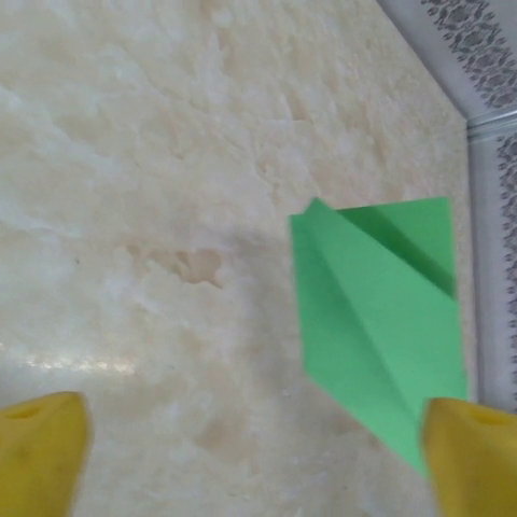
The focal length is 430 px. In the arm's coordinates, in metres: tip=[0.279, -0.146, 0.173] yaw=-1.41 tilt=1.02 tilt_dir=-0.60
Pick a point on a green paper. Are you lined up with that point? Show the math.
Green paper: at (374, 266)
Spot straight below the gripper: (2, 379)
Gap right in the picture ≈ 0.136 m
Gap up in the picture ≈ 0.059 m
Picture right, in the arm's axes = (cos(yaw), sin(yaw)) = (cos(-1.41), sin(-1.41)) = (0.160, -0.987)
Picture up, in the arm's axes = (-sin(yaw), cos(yaw)) = (0.987, 0.160)
Move = gap right × picture right + gap up × picture up = 0.136 × (0.160, -0.987) + 0.059 × (0.987, 0.160) = (0.080, -0.125) m
Target = tip + move = (0.279, -0.146) + (0.080, -0.125) = (0.359, -0.271) m
Length of the move = √(0.080² + (-0.125)²) = 0.148 m
Lined up (within 0.02 m)? 0.148 ≥ 0.02, so no
